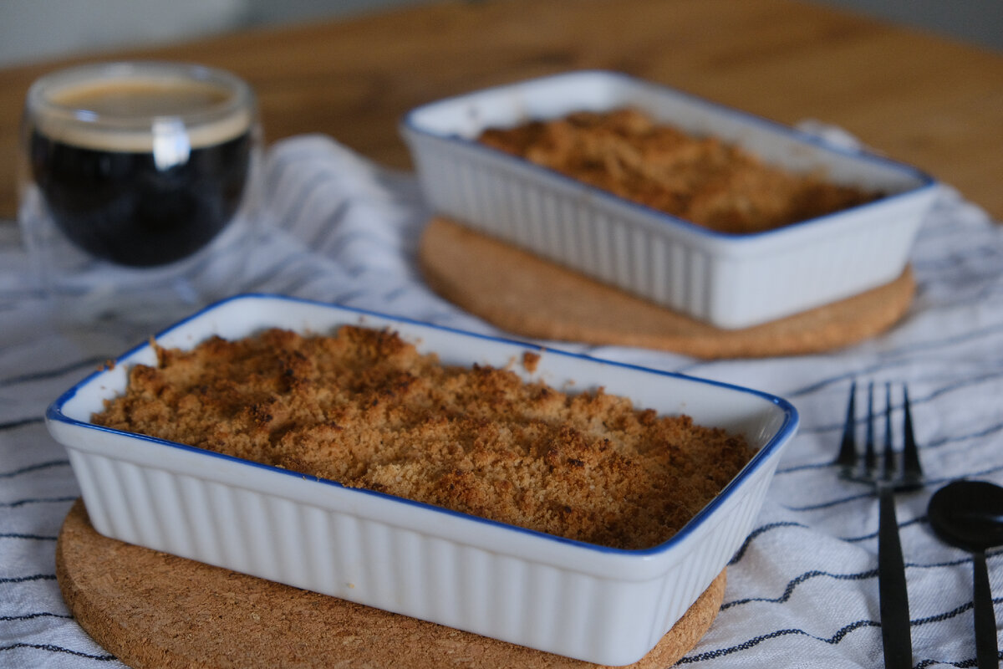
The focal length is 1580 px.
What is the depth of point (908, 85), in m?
0.821
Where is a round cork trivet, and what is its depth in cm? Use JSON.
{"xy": [623, 313], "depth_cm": 60.3}
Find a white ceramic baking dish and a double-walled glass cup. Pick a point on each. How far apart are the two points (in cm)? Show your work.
White ceramic baking dish: at (649, 232), depth ≈ 59.1 cm
Double-walled glass cup: at (139, 189), depth ≈ 57.3 cm
Difference across the image ≈ 18.7 cm
Depth difference = 59.1 - 57.3 = 1.8 cm
Straight-line distance = √(difference across the image² + depth difference²) = √(18.7² + 1.8²) = 18.8 cm
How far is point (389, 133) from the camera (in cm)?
77.1
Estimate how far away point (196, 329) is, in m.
0.505
